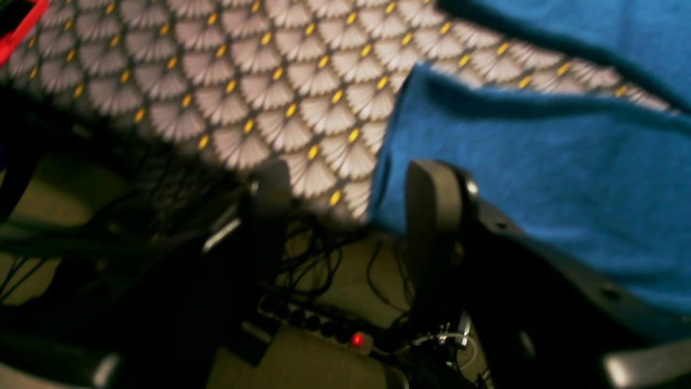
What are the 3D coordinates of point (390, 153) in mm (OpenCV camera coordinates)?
(22, -25, 164)

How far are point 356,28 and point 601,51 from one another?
0.16 metres

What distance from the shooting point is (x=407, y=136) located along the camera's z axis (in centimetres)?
16.7

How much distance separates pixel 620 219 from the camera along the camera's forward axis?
15.8cm

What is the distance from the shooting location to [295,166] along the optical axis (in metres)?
0.16

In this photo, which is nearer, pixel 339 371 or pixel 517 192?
pixel 517 192

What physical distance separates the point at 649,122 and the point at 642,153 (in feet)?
0.07

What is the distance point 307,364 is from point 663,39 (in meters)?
0.89

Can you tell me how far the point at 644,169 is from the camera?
0.545 feet

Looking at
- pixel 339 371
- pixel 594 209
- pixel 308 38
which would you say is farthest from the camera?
pixel 339 371

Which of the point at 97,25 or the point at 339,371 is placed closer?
the point at 97,25

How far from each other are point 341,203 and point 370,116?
0.06 m

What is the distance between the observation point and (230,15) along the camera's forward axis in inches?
7.23

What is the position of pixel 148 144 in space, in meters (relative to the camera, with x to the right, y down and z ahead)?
(-0.113, -0.029, 0.163)

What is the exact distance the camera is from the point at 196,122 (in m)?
0.16

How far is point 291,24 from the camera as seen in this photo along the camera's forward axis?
7.27 inches

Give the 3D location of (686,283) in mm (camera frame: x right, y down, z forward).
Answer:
(173, 45, 147)

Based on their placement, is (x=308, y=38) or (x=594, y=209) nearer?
(x=594, y=209)

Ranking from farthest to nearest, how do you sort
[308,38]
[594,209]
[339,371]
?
[339,371], [308,38], [594,209]

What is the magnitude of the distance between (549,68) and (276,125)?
176 millimetres

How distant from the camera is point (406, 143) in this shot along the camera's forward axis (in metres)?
0.17

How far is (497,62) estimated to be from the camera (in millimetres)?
187

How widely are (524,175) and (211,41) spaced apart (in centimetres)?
20.1
